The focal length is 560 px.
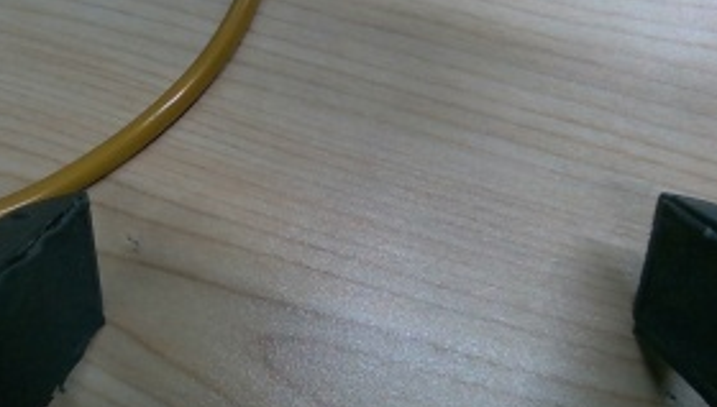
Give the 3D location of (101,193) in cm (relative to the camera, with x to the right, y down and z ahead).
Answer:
(-5.6, -0.2, 11.7)

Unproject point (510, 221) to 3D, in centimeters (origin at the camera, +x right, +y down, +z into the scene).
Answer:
(3.1, 0.4, 11.8)

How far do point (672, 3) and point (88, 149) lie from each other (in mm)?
148

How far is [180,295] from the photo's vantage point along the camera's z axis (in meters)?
0.11

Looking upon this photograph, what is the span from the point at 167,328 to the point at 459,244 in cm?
6.0

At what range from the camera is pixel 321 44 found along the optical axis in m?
0.14

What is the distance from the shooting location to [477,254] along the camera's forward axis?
115 millimetres

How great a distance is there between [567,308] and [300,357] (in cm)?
5.2

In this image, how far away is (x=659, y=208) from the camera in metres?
0.09

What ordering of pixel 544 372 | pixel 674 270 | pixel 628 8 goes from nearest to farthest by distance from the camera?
pixel 674 270 < pixel 544 372 < pixel 628 8

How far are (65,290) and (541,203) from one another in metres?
0.09

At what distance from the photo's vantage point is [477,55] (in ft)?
0.45

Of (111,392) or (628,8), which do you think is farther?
(628,8)

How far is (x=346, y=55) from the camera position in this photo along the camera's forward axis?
0.13m

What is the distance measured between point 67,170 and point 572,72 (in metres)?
0.12

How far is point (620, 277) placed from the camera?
115mm

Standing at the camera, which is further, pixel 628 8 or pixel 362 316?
pixel 628 8

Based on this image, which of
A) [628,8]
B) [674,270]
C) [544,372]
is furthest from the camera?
[628,8]

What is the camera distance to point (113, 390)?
0.330ft

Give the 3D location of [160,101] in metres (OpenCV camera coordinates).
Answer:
(-0.045, -0.023, 0.123)

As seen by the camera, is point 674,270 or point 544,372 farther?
point 544,372

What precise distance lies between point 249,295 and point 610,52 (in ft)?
0.34

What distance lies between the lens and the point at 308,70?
0.432ft
